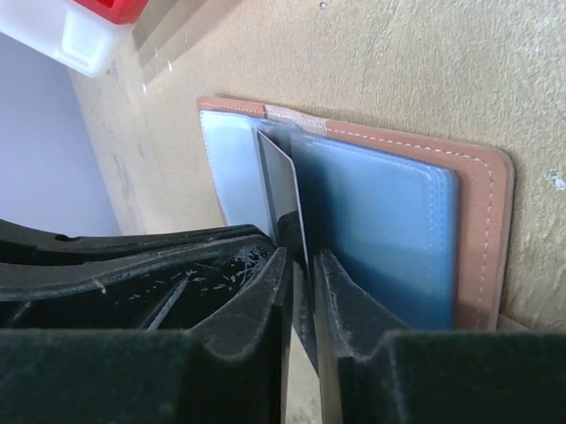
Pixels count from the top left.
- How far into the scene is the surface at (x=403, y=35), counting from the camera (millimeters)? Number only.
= 102
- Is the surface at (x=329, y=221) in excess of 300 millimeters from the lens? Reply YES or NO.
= NO.
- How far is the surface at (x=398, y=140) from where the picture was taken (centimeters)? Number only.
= 11.3
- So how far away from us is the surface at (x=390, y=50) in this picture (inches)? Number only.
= 4.2
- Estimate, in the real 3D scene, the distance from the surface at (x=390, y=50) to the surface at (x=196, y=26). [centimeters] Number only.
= 12.7
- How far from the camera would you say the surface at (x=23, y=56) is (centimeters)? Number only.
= 66.6
